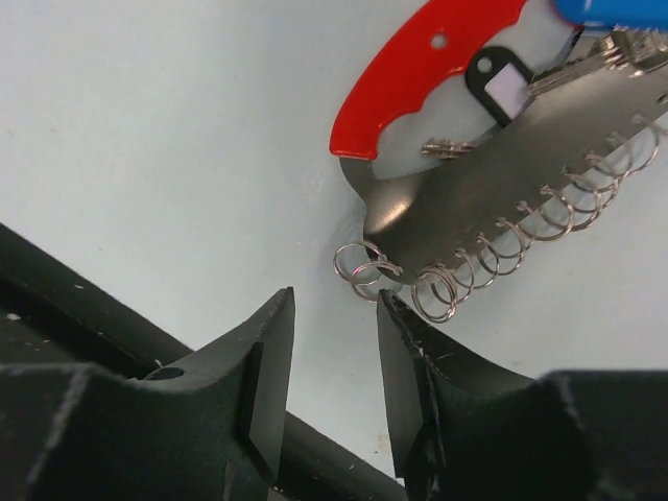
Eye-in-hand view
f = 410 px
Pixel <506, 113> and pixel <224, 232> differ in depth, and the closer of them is pixel <506, 113>.
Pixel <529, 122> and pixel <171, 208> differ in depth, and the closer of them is pixel <529, 122>.
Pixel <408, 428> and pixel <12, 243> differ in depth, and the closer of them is pixel <408, 428>.
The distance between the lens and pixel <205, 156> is 19 cm.
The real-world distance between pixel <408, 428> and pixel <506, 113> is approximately 14 cm.
